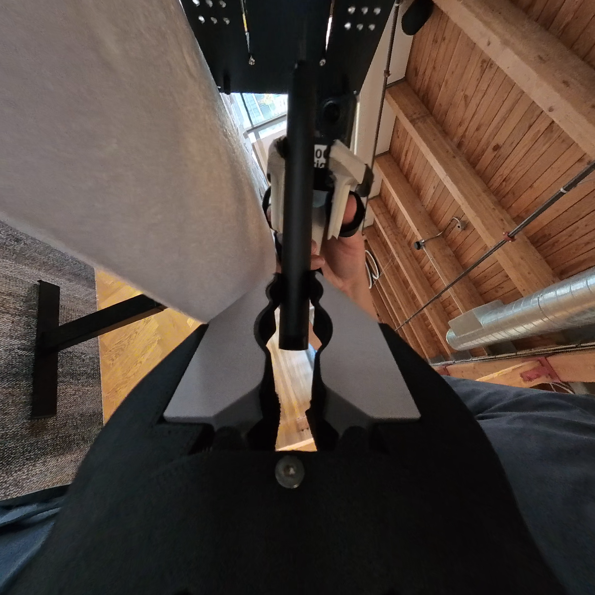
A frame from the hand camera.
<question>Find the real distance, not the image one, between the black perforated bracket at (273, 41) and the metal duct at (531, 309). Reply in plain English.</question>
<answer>9 ft</answer>
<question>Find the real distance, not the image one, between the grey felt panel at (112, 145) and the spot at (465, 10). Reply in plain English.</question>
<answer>11 ft</answer>
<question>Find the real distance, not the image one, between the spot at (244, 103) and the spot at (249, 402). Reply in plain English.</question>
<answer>15 ft</answer>
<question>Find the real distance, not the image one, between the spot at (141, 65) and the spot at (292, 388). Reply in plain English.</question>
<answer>13 ft</answer>
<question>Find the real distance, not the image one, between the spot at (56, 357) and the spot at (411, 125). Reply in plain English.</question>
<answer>14 ft</answer>
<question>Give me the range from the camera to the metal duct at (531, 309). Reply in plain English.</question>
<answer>7 ft.</answer>
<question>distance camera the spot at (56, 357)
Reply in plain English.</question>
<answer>The spot at (56, 357) sits about 3 ft away.</answer>
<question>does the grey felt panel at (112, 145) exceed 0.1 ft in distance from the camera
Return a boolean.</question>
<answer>true</answer>
